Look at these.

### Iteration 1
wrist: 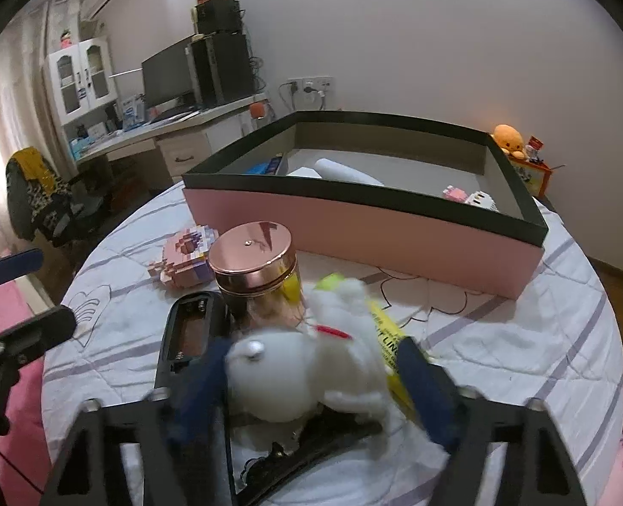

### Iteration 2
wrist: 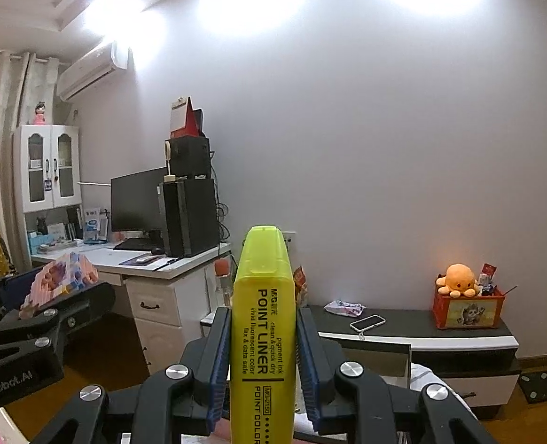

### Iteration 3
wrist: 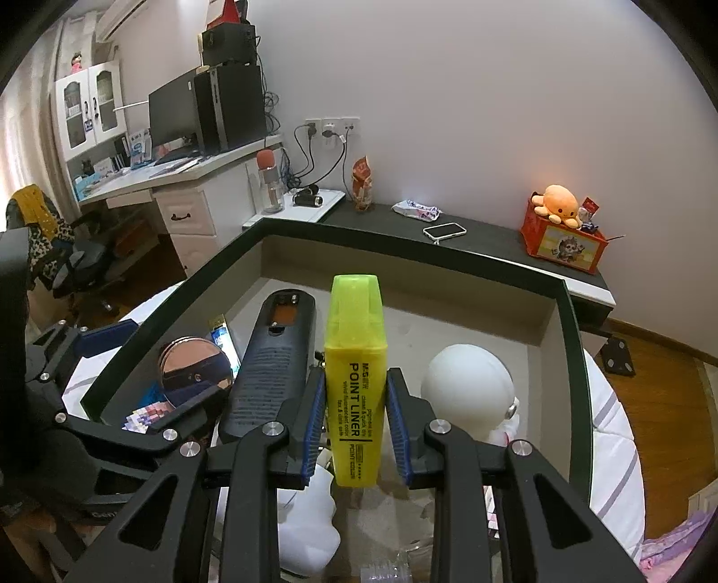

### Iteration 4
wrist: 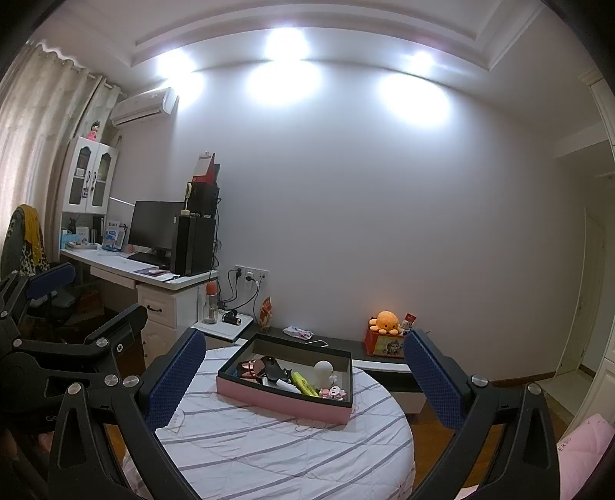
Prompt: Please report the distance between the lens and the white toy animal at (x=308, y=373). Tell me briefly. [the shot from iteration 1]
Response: I'd estimate 8.8 cm.

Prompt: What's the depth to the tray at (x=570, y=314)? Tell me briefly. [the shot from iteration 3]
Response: Roughly 14.9 cm from the viewpoint.

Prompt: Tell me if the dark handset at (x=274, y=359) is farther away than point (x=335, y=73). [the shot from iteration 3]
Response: no

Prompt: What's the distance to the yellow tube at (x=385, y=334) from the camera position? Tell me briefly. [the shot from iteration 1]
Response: The camera is 10.8 cm from the yellow tube at (x=385, y=334).

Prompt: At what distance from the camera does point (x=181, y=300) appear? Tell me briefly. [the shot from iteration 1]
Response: The depth is 15.4 cm.

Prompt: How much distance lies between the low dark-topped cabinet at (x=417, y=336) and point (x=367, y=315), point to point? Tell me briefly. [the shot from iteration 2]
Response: My estimate is 29.0 cm.

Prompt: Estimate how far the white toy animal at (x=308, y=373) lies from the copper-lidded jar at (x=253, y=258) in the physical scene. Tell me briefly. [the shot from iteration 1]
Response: Somewhere around 5.9 cm.

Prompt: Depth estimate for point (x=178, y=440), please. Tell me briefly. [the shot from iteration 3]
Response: The camera is 9.0 cm from point (x=178, y=440).

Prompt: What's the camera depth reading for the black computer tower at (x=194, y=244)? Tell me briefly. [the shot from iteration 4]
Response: Estimated at 132.8 cm.

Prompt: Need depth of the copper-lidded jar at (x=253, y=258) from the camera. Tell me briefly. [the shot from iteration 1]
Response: Estimated at 12.1 cm.

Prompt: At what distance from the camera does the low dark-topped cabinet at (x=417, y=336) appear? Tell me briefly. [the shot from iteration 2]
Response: The depth is 105.0 cm.

